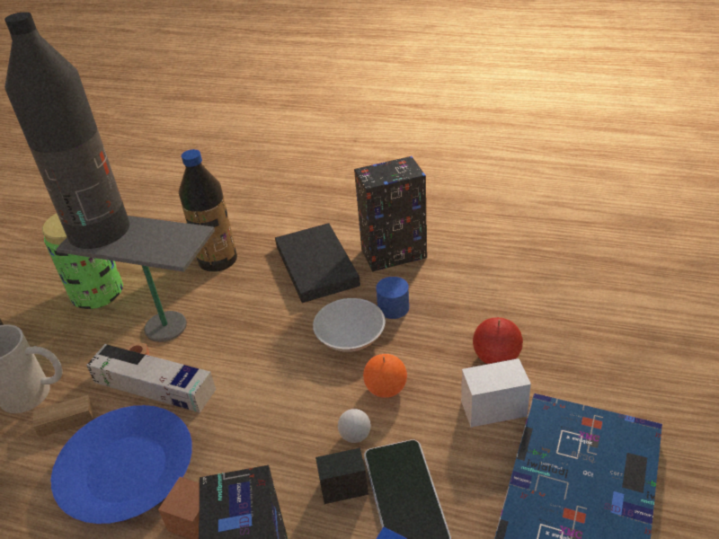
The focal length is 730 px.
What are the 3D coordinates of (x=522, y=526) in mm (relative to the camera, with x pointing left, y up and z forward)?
(-183, -289, 814)

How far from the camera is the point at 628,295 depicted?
112.0cm

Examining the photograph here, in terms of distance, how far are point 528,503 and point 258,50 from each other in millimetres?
1472

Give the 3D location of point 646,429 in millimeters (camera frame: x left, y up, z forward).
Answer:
(-357, -199, 901)

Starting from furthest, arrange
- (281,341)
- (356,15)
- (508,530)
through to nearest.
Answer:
(356,15) > (281,341) > (508,530)

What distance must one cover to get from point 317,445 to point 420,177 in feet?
1.424

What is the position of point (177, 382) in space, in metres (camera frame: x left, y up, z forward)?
(0.250, -0.155, 0.997)

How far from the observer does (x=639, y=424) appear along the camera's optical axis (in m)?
0.908

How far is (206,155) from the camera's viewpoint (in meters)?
1.537

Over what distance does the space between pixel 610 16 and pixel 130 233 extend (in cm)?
149.0

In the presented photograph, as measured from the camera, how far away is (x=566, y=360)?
102.7 cm

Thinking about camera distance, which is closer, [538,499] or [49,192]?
[538,499]

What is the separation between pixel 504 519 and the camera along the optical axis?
823 mm

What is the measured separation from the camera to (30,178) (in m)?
1.520

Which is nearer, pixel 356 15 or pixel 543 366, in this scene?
pixel 543 366

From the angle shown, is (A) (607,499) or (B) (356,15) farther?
(B) (356,15)

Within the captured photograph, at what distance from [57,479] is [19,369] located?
0.170 metres

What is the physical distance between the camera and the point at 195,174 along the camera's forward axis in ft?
3.720

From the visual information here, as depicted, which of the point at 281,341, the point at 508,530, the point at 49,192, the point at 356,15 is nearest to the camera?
the point at 508,530

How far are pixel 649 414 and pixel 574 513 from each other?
0.202 m

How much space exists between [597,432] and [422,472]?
0.732 ft

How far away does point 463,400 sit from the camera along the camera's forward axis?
97.0 centimetres

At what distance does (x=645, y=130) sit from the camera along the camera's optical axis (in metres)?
1.486
